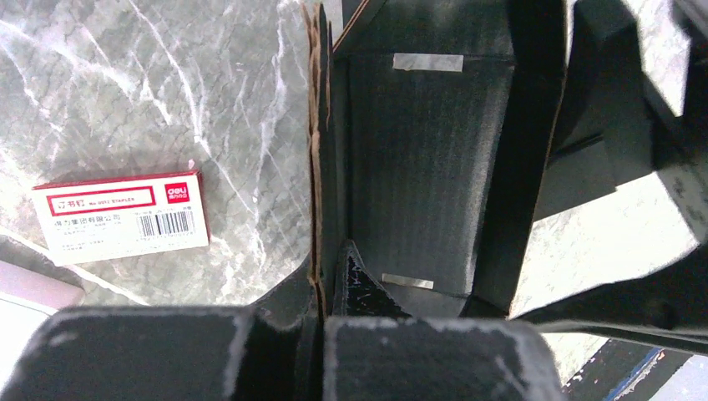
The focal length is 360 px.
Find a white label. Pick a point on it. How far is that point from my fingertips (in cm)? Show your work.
Where the fingertips would meet: at (338, 245), depth ≈ 14.9 cm
White label: at (107, 220), depth ≈ 16.7 cm
Forward = object depth - fingertip depth = 16.7 - 14.9 = 1.8 cm
Right of the fingertips ≈ -10.9 cm
Down from the fingertips ≈ -0.9 cm
Total distance = sqrt(forward^2 + right^2 + down^2) = sqrt(1.8^2 + (-10.9)^2 + (-0.9)^2) = 11.1 cm
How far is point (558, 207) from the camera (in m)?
0.175
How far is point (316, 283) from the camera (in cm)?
9.3
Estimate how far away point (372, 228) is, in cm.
20.6
